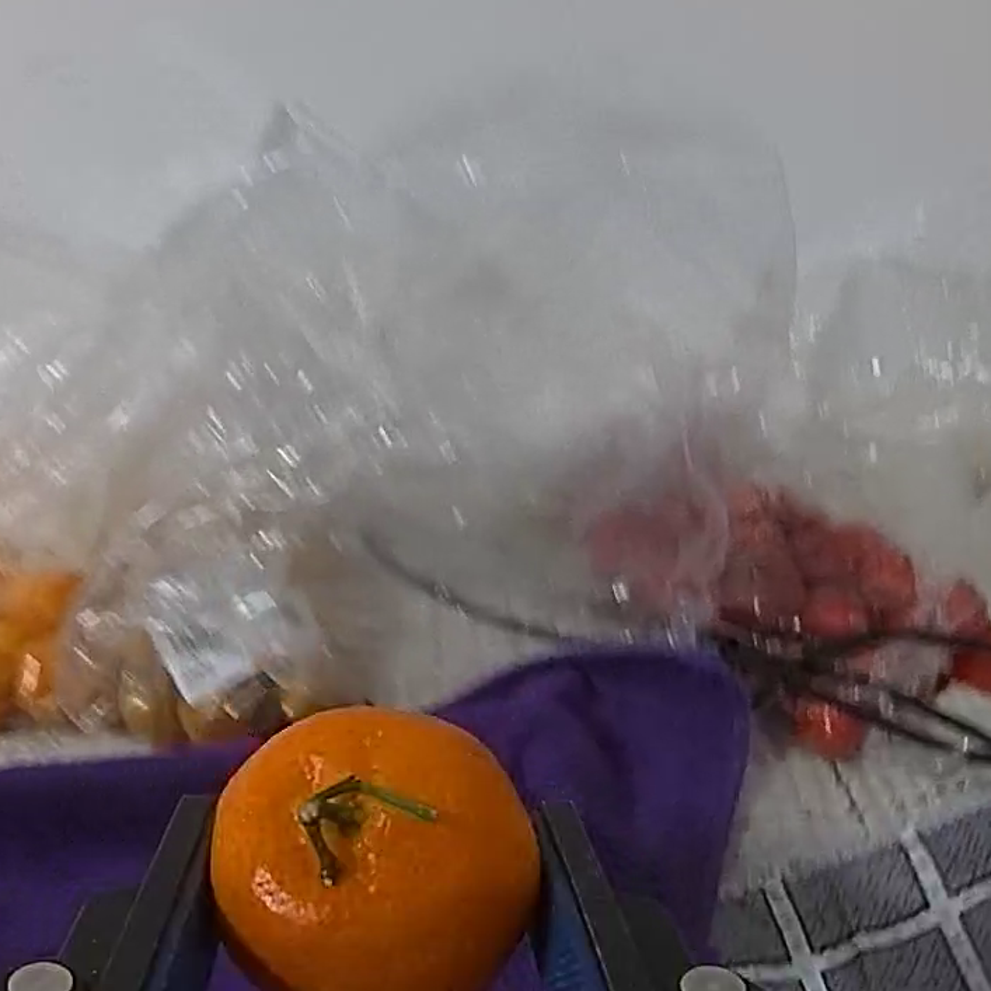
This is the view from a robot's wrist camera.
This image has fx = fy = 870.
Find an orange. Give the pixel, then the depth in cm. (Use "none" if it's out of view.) (373, 868), 9.2 cm
